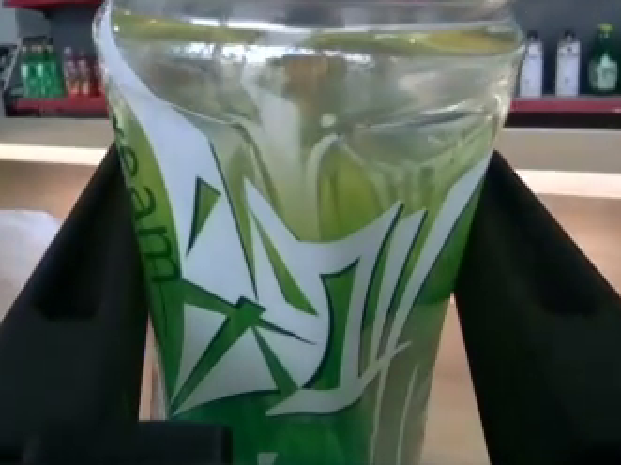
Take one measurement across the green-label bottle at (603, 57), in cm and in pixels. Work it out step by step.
True size ≈ 18.3 cm
Opposite edges: (603, 25), (603, 92)
Size in the image = 92 - 25 = 67 px
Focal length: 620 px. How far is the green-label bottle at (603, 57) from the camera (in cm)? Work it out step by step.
Depth = focal length × true size / size in the image = 620 × 18.3 / 67 = 169.3 cm
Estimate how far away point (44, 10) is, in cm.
225.8
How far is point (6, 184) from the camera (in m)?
0.837
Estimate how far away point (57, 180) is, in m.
0.824
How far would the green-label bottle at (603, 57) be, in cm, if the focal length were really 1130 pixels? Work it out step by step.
Depth = focal length × true size / size in the image = 1130 × 18.3 / 67 = 308.6 cm
